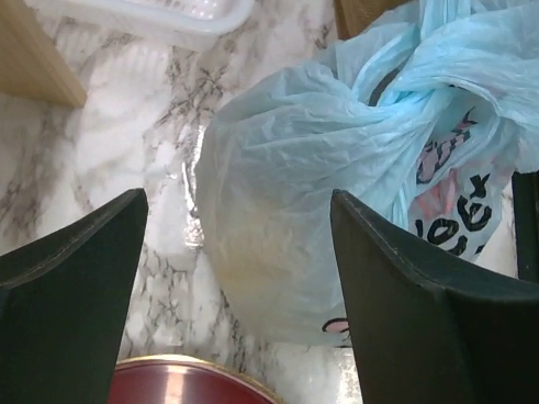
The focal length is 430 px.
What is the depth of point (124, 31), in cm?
44.5
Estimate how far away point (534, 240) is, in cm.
42.2
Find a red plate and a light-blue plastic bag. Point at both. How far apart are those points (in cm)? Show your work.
Red plate: pixel (168, 379), depth: about 34.6 cm
Light-blue plastic bag: pixel (473, 108), depth: about 22.4 cm
Difference across the image: about 27.9 cm
Depth difference = 34.6 - 22.4 = 12.2 cm
Straight-line distance = sqrt(difference across the image^2 + depth difference^2) = sqrt(27.9^2 + 12.2^2) = 30.5 cm
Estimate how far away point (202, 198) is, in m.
0.311
